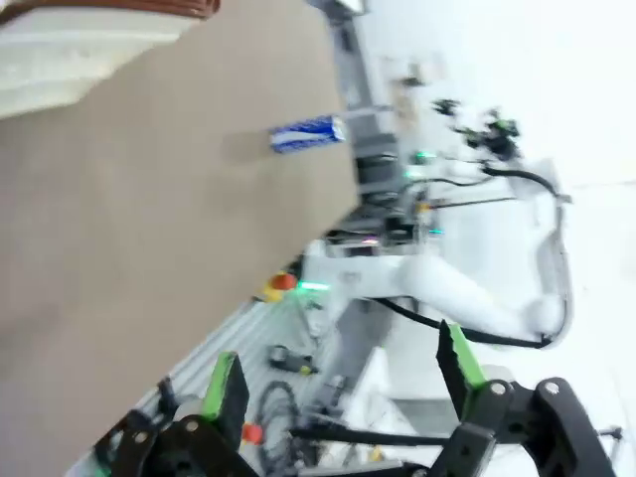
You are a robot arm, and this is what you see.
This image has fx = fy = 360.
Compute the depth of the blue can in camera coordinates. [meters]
0.62 m.

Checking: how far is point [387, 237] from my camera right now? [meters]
2.91 m.

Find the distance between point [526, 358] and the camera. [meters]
2.92 m.

